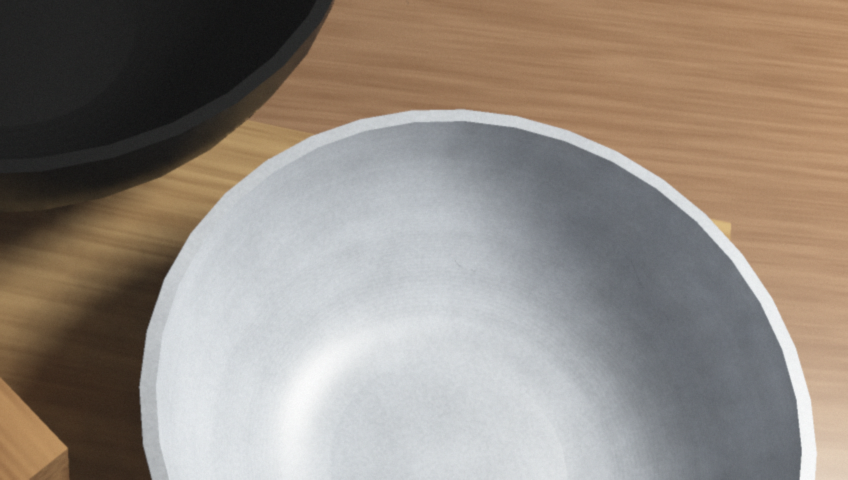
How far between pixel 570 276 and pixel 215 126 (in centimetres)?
9.2

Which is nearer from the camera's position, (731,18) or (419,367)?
(419,367)

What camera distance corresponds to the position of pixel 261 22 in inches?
14.29

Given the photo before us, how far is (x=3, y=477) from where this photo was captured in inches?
10.24

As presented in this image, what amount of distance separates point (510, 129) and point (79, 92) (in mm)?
106

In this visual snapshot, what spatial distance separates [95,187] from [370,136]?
2.37 inches

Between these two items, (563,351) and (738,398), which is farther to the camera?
(563,351)

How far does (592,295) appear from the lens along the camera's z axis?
1.148 feet

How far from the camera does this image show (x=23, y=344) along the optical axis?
1.100ft

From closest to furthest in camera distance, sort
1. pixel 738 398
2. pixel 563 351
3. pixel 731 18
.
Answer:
pixel 738 398
pixel 563 351
pixel 731 18

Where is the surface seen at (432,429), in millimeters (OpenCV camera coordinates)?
(2, 42, 338)

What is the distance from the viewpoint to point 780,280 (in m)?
0.380

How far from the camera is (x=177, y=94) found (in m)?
0.364

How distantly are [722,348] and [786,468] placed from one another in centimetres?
3.3

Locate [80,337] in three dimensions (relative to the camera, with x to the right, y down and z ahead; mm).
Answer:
(-76, 22, 338)

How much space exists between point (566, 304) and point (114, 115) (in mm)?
115

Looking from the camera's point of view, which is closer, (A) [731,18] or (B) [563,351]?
(B) [563,351]

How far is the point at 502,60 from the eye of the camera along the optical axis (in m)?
0.399

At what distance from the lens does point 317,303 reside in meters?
0.341

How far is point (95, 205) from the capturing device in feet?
1.166

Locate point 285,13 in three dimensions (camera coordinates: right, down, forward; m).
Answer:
(-0.032, -0.053, 0.356)

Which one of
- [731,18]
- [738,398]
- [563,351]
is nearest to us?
[738,398]

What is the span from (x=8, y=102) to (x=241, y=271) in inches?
3.11
